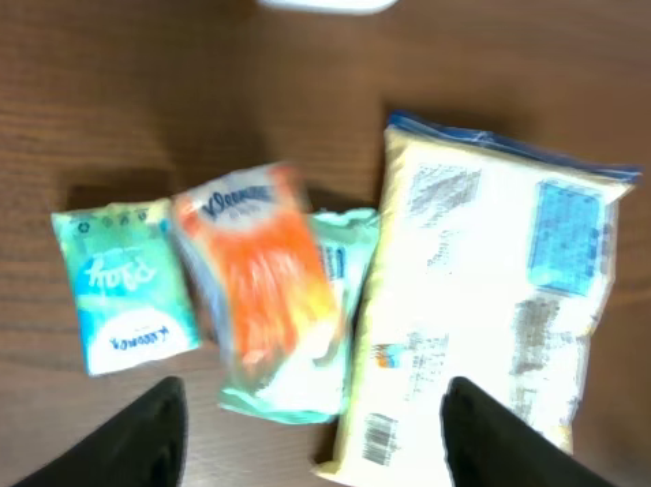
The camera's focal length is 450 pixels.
* **the orange Kleenex tissue pack at (244,232) distance (gripper tips) (mm):** 117
